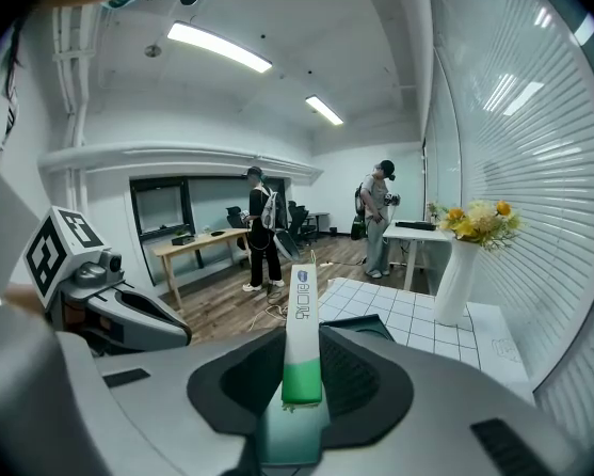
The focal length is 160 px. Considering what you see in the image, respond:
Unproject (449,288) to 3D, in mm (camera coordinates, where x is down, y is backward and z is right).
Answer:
(126, -311, 398)

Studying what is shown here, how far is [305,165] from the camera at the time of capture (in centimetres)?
397.8

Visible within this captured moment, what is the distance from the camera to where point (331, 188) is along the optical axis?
4611mm

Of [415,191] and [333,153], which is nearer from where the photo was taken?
[415,191]

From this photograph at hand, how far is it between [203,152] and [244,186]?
1.482m

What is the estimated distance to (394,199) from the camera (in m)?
1.880

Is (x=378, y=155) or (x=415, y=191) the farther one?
(x=378, y=155)

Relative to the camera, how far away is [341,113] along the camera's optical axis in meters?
3.634

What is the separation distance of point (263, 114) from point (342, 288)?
4089 mm

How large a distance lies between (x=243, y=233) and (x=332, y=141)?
380.1 cm

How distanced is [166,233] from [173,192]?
2.392ft

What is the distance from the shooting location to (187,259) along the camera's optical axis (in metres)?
2.677

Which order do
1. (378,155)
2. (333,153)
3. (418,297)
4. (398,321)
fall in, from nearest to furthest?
(398,321) < (418,297) < (378,155) < (333,153)

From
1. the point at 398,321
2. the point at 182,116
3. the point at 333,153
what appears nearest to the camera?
the point at 398,321

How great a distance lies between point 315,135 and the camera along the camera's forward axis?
14.957ft

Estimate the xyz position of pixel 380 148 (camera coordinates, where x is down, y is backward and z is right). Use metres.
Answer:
(-2.325, -3.625, 2.110)

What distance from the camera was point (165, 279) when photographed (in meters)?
2.279

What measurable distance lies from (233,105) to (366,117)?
329.8 centimetres

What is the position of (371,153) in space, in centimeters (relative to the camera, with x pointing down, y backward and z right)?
(-224.8, -377.1, 192.7)

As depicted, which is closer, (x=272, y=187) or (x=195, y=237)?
(x=195, y=237)

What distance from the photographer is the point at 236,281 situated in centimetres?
245.2

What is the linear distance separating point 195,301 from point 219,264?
1.221m

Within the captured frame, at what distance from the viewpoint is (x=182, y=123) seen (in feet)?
6.551
